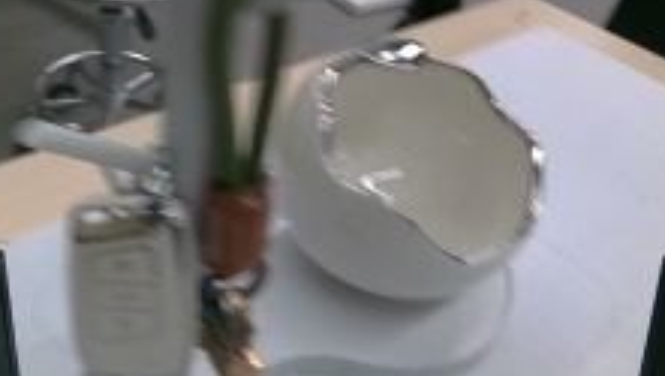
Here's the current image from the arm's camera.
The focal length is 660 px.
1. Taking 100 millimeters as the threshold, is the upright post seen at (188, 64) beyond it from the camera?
yes
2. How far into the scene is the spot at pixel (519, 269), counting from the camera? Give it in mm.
410
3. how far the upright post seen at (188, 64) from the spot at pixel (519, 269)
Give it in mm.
296
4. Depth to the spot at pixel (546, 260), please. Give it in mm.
423
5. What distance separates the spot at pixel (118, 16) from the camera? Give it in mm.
1305
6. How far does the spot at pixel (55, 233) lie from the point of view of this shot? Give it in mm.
347
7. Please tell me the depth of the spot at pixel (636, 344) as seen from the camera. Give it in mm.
381
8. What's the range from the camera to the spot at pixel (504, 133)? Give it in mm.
364
